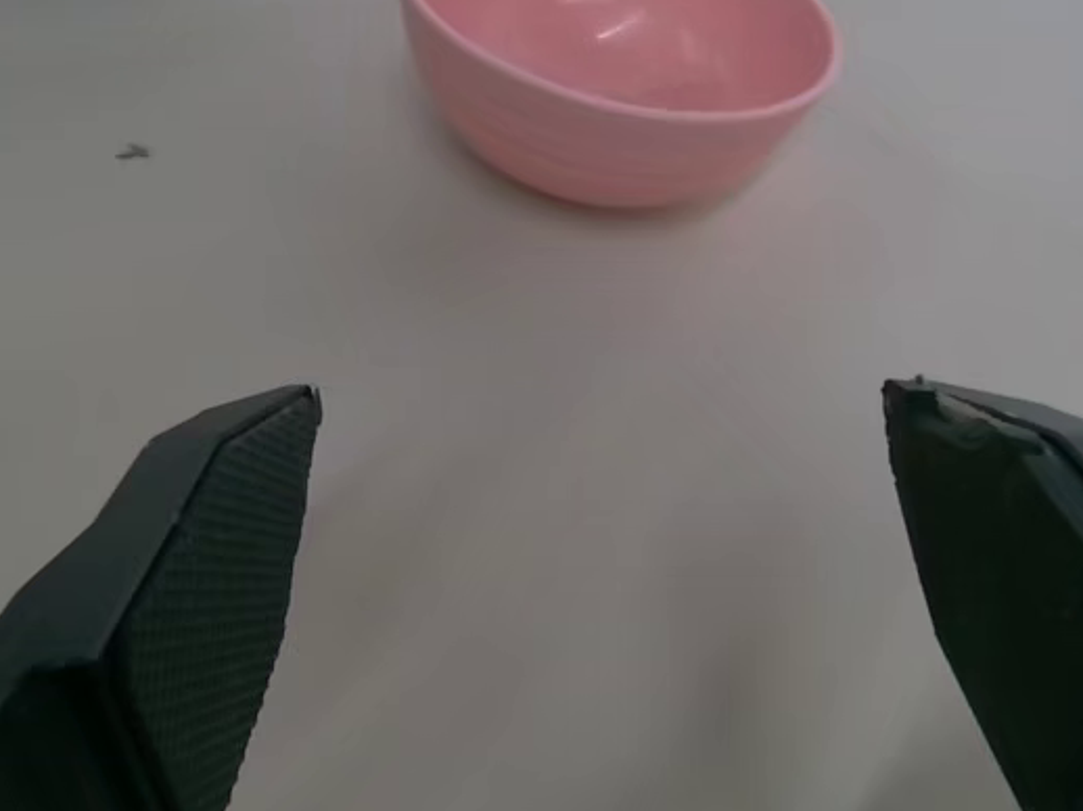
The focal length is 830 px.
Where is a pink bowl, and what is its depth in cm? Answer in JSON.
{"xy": [613, 51], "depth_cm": 29.1}
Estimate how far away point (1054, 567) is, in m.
0.07
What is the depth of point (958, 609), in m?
0.08
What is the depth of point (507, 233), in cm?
24.9
